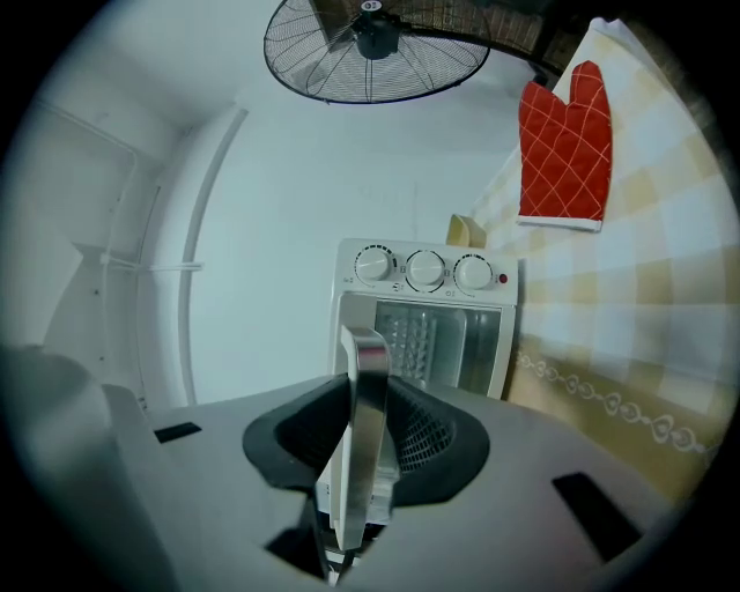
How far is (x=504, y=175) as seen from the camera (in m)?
0.23

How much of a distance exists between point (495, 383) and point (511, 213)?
0.883ft

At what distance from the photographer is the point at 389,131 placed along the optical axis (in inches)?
24.14

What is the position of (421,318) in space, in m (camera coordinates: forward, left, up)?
(0.236, -0.072, -0.037)

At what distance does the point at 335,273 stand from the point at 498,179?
355 millimetres

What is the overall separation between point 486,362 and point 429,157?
0.74 m

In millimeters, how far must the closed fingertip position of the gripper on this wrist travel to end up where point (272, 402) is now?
56

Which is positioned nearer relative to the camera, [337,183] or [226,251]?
[337,183]

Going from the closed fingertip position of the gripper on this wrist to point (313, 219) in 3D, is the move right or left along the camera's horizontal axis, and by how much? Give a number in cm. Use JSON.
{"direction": "left", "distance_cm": 21.3}

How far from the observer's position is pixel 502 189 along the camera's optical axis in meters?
0.25

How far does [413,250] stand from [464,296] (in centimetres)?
8.6

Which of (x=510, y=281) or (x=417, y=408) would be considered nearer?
(x=417, y=408)

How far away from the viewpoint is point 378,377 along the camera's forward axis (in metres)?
0.10

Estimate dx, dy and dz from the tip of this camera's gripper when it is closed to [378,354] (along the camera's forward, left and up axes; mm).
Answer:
(-7, -12, 16)

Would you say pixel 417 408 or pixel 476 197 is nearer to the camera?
pixel 417 408

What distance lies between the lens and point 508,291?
0.19m

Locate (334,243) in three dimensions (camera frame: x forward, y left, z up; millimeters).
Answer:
(625, 129, 180)

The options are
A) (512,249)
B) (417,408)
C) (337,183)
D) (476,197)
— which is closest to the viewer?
(417,408)

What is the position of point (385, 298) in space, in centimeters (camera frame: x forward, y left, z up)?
(21.8, -2.0, -0.9)

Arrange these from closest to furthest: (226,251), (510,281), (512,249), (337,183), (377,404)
1. (377,404)
2. (510,281)
3. (512,249)
4. (337,183)
5. (226,251)

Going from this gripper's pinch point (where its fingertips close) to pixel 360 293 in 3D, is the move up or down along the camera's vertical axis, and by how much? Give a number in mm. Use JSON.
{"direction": "up", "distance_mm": 52}

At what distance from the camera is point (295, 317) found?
637 millimetres

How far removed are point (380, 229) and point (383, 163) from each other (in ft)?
0.97

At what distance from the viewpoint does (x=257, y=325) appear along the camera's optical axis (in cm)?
66.5

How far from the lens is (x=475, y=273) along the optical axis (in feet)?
0.63

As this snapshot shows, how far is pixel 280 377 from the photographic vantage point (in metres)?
0.64

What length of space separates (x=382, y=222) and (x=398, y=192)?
0.450 feet
